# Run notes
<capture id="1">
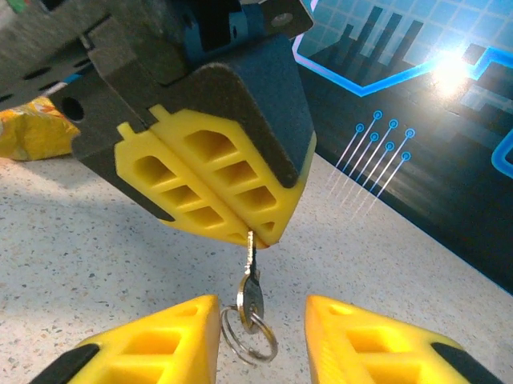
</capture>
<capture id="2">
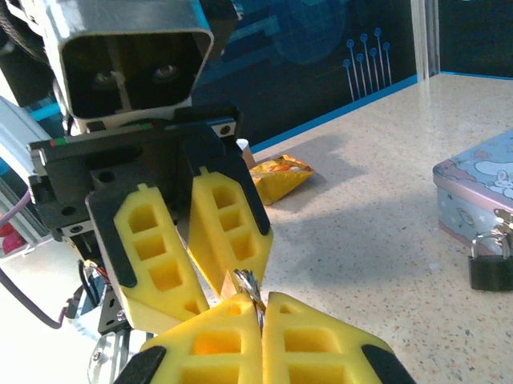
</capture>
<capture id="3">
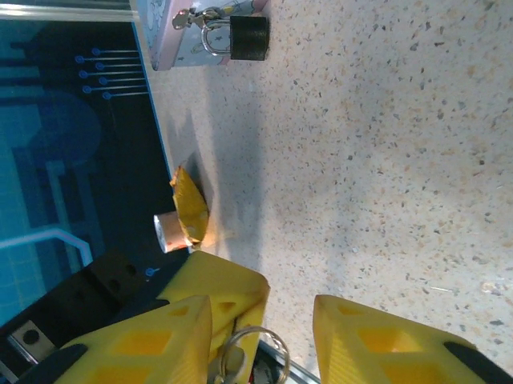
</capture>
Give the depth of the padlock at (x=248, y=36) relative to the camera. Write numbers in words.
twenty-four centimetres

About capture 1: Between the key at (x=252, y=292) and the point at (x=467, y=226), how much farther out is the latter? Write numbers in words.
forty-four centimetres

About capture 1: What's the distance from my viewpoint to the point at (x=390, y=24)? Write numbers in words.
fifty-nine centimetres

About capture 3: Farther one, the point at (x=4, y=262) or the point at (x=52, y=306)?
the point at (x=4, y=262)

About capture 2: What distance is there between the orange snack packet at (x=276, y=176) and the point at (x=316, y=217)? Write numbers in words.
nine centimetres

